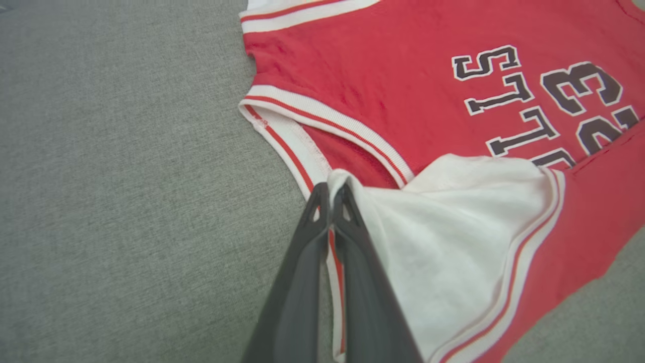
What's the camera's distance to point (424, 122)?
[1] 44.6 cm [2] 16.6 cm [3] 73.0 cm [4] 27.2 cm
2

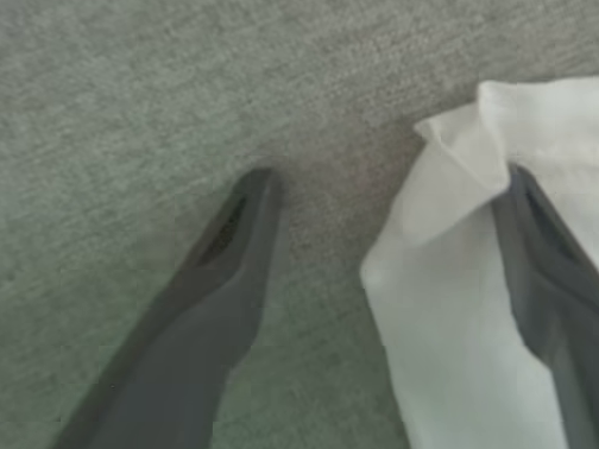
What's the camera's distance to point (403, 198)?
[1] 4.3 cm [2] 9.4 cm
2

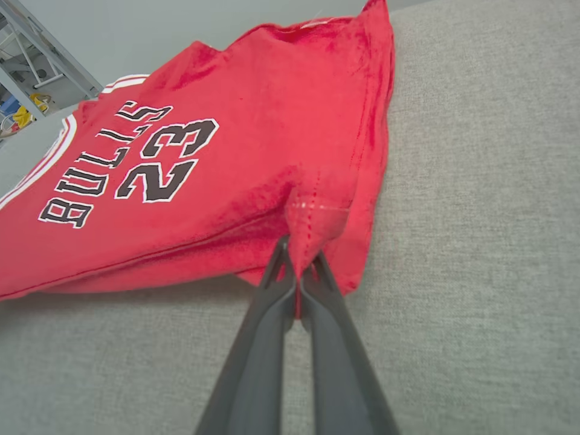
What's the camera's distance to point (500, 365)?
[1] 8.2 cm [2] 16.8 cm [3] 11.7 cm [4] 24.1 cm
3

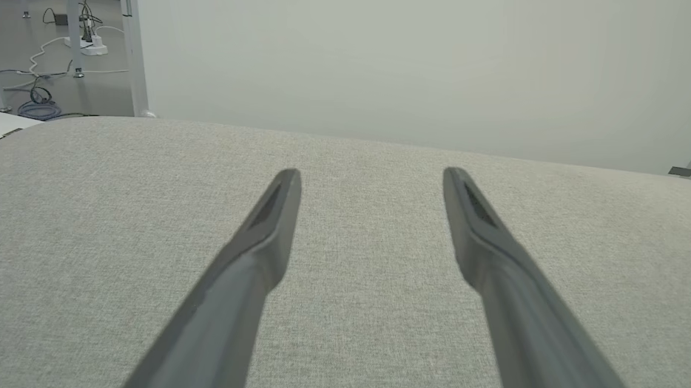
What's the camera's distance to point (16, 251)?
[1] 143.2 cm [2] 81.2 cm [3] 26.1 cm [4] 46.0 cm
3

